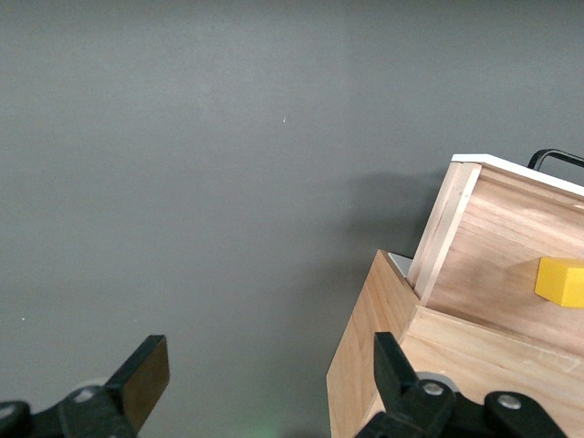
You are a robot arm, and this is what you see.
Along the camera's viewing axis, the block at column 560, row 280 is 42.3 centimeters out.
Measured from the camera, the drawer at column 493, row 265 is 46.7 centimeters away.
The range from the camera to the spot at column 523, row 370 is 38.6 centimeters.
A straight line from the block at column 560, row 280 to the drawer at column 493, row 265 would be 7.3 centimeters long.
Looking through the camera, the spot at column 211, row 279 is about 60.6 centimeters away.
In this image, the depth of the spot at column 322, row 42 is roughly 50.8 centimeters.
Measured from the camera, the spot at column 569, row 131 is 52.6 centimeters away.
